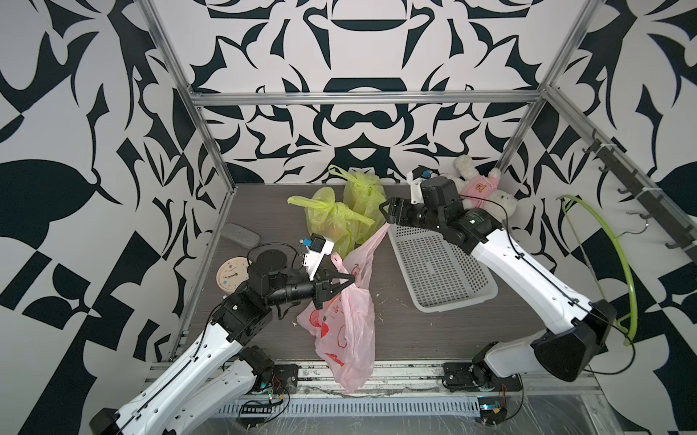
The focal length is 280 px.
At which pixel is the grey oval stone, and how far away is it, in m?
(248, 239), 1.008 m
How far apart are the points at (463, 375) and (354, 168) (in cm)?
84.6
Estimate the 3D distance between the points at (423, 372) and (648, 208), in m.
0.65
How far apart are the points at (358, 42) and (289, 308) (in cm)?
77.5
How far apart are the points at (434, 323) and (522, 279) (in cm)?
45.8
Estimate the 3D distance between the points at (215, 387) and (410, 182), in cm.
61.9
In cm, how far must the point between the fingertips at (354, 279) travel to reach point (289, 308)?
15.7
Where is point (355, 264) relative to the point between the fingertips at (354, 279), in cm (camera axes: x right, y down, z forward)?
0.5, 0.0, 18.4
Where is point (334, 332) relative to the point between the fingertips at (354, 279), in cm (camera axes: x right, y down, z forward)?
-5.0, 15.9, 8.6
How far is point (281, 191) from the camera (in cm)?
123.1
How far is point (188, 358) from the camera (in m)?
0.45
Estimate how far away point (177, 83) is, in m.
0.89
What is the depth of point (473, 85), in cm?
94.1
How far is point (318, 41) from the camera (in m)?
0.82
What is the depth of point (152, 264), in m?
0.79
